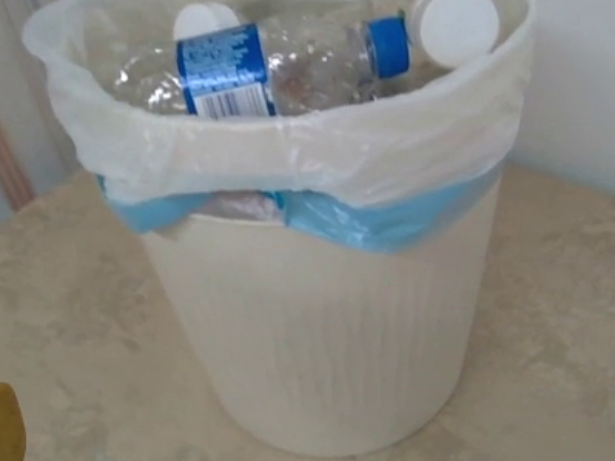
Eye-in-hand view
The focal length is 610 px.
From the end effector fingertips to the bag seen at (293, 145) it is 16cm.
